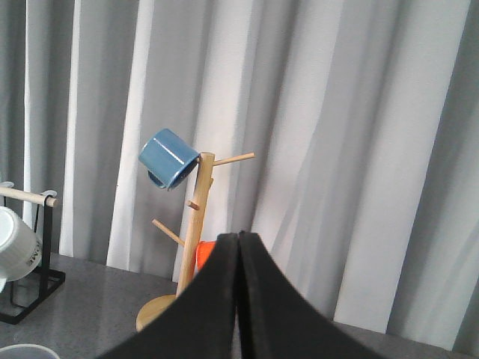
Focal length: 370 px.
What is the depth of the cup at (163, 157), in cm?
54.4
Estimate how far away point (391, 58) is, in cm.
58.8
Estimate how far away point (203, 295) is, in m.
0.077
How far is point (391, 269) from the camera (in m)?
0.639
